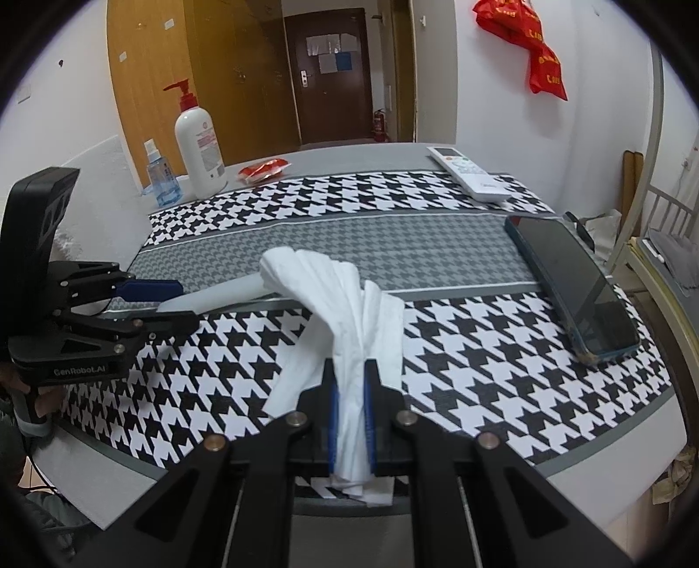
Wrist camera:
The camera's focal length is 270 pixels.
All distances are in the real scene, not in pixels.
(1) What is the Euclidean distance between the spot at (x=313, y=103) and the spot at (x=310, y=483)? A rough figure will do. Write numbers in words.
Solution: Three hundred ninety-three centimetres.
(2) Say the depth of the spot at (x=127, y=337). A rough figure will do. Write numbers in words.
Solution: Twelve centimetres.
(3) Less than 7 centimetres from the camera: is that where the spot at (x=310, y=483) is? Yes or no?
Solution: No.
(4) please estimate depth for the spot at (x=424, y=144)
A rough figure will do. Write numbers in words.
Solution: Forty-five centimetres.
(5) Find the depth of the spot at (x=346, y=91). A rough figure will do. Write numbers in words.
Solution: Two hundred seventy-nine centimetres.
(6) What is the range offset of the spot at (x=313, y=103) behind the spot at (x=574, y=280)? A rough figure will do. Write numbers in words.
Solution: Two hundred seventy-five centimetres.
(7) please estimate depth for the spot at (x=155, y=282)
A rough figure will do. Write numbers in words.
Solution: Seventeen centimetres.
